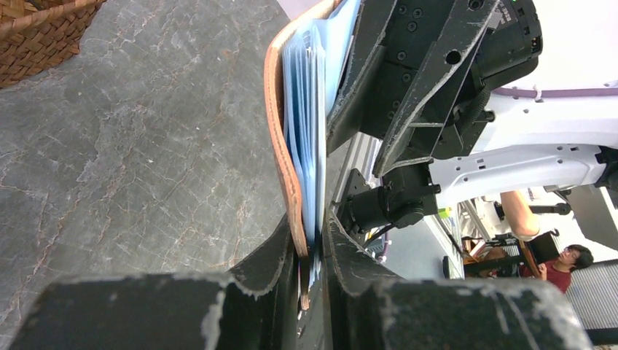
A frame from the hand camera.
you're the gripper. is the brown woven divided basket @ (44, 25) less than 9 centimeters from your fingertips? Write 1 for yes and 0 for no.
0
